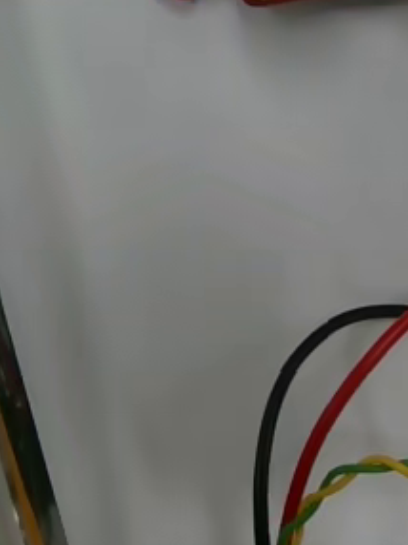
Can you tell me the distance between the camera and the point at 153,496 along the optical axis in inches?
4.83

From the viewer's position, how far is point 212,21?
0.099 m

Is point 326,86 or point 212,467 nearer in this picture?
point 326,86

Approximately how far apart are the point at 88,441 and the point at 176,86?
5.7 centimetres

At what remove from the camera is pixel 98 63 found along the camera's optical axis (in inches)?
4.08

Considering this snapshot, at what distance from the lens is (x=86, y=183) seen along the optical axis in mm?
109

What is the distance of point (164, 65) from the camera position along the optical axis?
10.2cm

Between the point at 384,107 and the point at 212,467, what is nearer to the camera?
the point at 384,107

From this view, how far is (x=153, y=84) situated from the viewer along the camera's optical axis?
103mm

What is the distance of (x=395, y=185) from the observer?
0.332 ft

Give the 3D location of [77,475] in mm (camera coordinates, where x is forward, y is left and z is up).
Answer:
(124, 20, -32)

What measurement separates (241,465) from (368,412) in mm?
22

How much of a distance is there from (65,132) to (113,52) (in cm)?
1.3

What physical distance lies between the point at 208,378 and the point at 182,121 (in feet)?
0.126

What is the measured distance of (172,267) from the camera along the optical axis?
4.35 inches

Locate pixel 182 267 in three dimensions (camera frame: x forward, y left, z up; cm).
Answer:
(11.0, 0.3, 0.1)

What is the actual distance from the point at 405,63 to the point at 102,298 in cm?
5.5

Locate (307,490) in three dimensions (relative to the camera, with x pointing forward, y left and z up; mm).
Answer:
(117, -16, -34)

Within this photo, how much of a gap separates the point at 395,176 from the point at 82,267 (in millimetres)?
47

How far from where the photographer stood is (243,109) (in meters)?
0.102

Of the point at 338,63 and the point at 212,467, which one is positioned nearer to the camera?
the point at 338,63
